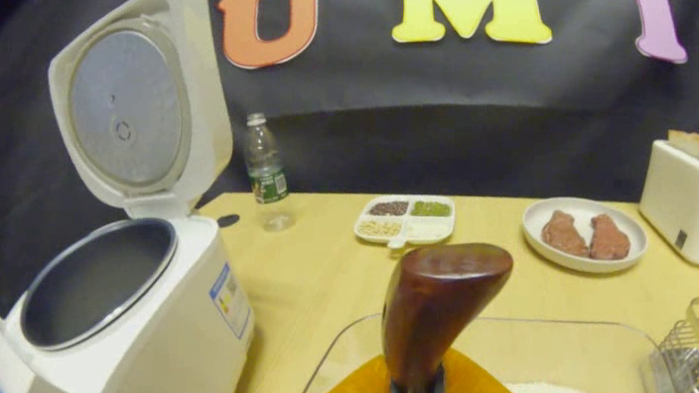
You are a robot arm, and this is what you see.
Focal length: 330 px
The estimated depth of the spot at pixel (250,150) from the camera is 0.514m.
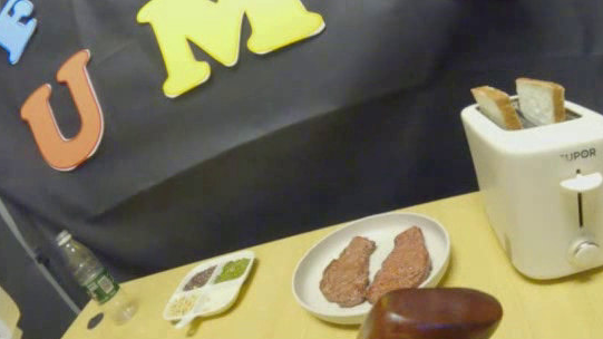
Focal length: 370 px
The estimated depth of the spot at pixel (313,77) from the camera is 0.653m.
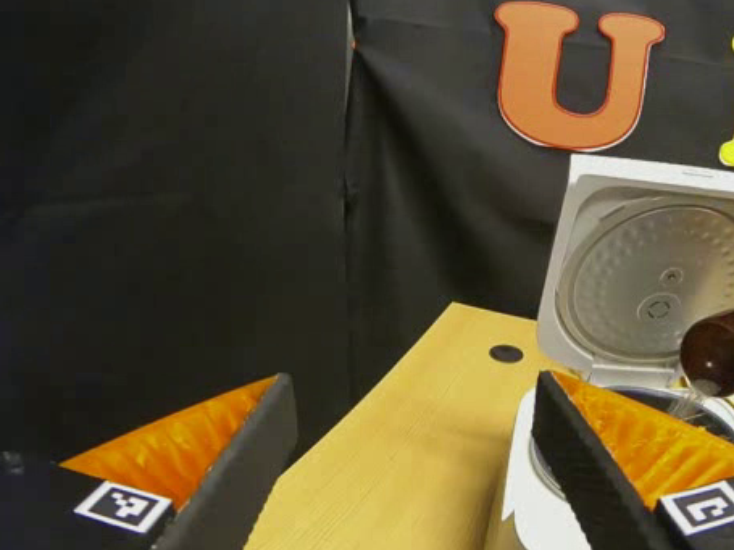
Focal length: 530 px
The estimated depth of the spot at pixel (397,100) from the camera is 0.924m.
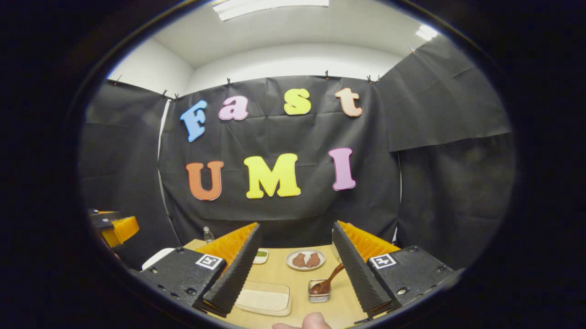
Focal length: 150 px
The estimated depth of the spot at pixel (359,139) from the camera is 0.988m.
